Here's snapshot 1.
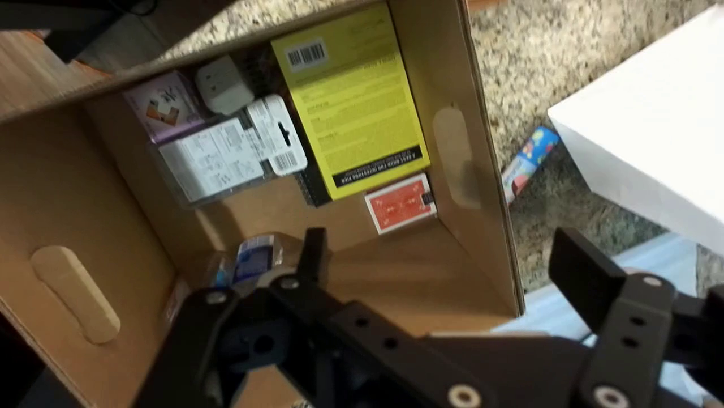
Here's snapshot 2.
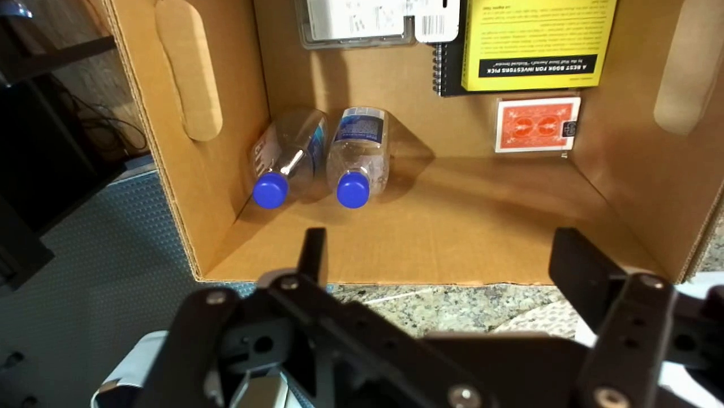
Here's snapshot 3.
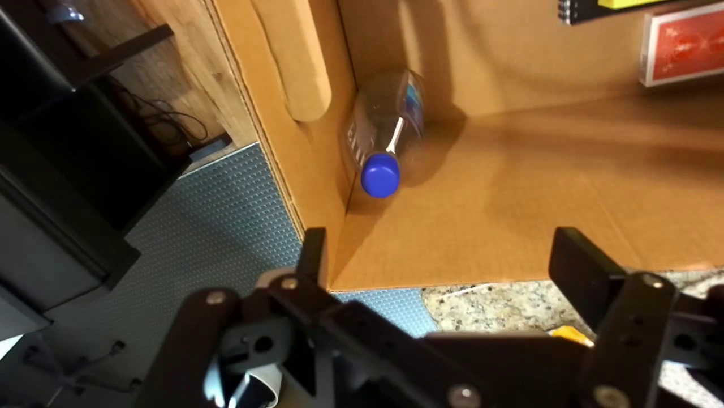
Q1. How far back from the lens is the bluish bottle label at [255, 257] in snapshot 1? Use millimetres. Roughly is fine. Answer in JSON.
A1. {"answer_mm": 525}

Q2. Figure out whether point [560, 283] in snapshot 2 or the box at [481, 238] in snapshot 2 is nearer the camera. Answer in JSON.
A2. {"answer": "point [560, 283] in snapshot 2"}

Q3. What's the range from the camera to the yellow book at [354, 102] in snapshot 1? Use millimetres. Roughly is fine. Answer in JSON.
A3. {"answer_mm": 504}

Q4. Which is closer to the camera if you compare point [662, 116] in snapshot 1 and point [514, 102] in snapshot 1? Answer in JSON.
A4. {"answer": "point [662, 116] in snapshot 1"}

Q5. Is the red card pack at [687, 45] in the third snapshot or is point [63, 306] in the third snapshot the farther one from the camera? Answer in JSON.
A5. {"answer": "point [63, 306] in the third snapshot"}

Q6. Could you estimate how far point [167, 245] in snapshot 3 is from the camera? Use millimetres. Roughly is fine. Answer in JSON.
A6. {"answer_mm": 1873}

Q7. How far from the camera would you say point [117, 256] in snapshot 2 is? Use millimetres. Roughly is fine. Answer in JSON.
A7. {"answer_mm": 1809}

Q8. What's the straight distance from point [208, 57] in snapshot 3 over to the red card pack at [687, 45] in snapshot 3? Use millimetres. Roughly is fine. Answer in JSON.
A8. {"answer_mm": 1328}

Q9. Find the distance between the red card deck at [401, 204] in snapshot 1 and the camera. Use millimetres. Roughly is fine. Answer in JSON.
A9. {"answer_mm": 593}

